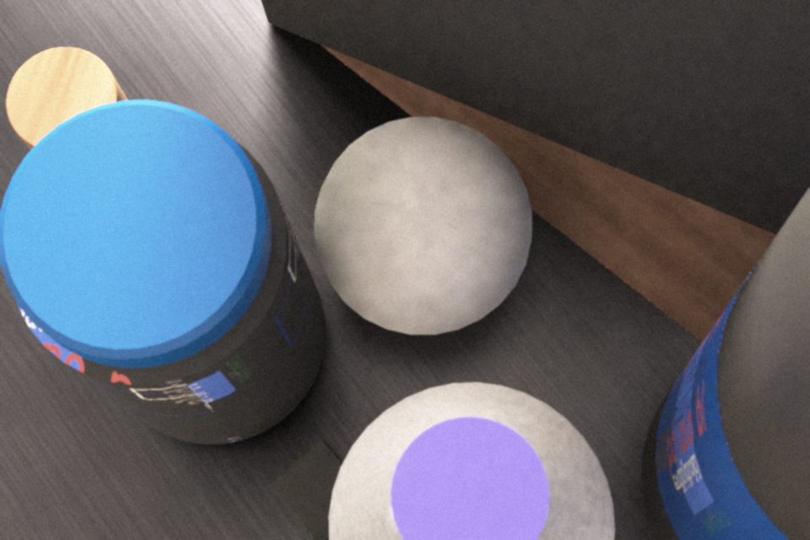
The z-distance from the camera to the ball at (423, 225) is 43cm.
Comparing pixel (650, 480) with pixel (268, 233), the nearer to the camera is pixel (268, 233).
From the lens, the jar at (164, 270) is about 36cm away.
